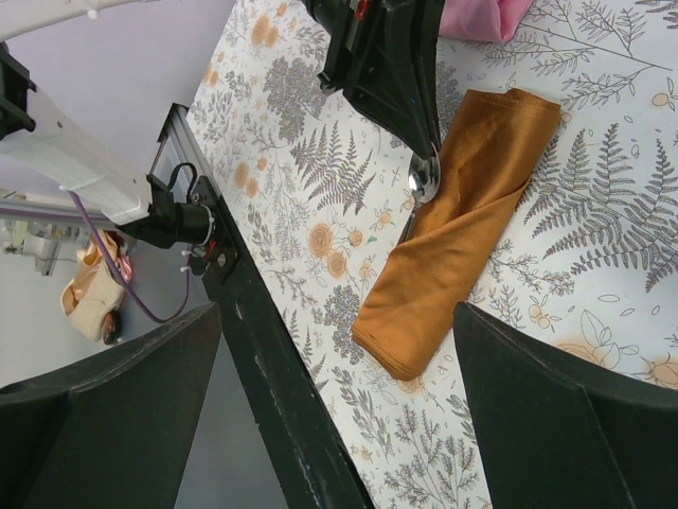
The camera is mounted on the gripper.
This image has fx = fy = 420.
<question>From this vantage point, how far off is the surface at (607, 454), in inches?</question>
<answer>Around 2.5 in</answer>
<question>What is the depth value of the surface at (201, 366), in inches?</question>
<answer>Around 5.1 in</answer>
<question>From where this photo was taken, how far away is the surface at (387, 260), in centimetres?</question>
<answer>Around 41.6 cm</answer>
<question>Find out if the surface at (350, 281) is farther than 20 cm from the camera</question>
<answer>Yes</answer>
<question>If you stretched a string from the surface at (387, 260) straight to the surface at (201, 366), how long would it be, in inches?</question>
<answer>Around 11.9 in</answer>
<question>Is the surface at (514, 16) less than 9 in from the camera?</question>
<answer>No</answer>
